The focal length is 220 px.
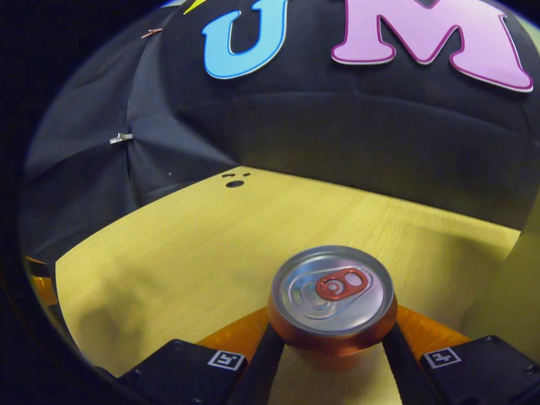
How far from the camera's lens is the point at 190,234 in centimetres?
41.4

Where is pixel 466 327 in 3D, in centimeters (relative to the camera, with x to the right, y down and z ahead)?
(20.5, 16.3, 11.4)

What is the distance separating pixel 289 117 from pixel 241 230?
31.6 cm

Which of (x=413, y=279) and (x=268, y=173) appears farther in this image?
(x=268, y=173)

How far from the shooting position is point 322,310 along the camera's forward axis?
75 mm

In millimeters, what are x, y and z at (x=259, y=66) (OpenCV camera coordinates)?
(-56, -366, 408)

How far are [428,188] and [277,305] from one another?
1.464 ft

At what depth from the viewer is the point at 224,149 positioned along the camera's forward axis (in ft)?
2.465

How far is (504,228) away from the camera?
251mm

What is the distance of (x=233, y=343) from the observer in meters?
0.081

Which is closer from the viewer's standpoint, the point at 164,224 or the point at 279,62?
the point at 279,62

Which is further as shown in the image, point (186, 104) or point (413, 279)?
point (186, 104)

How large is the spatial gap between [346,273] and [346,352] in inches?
1.72

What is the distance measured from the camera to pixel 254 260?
31.8cm

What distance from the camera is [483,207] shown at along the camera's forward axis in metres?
0.277

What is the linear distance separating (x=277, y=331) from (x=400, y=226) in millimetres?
358

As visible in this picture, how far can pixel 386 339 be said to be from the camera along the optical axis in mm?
74

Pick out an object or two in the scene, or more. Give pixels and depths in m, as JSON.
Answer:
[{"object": "wooden desktop", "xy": [186, 249], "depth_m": 0.366}, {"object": "orange pop can", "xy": [332, 301], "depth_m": 0.078}]
